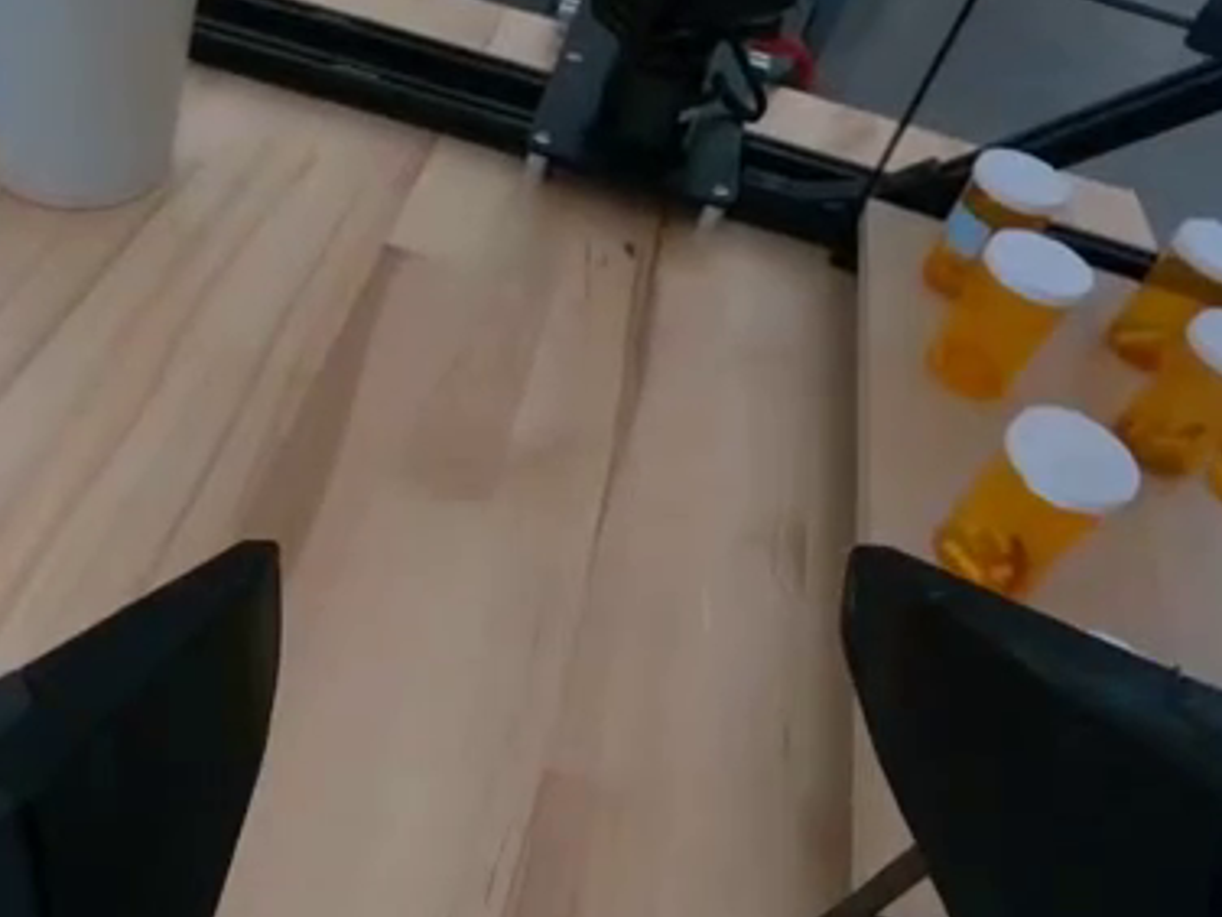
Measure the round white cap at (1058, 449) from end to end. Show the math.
True size ≈ 4.5 cm
Edge pixels: (1021, 412), (1117, 508)
Apparent size = √((1117 − 1021)² + (508 − 412)²) = 136 px
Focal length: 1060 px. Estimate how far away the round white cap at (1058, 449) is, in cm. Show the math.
Depth = focal length × true size / apparent size = 1060 × 4.5 / 136 = 35.1 cm
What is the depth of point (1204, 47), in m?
0.32
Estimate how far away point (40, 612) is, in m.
0.38
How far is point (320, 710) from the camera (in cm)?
37.3
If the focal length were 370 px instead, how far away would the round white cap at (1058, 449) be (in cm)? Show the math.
Depth = focal length × true size / apparent size = 370 × 4.5 / 136 = 12.2 cm
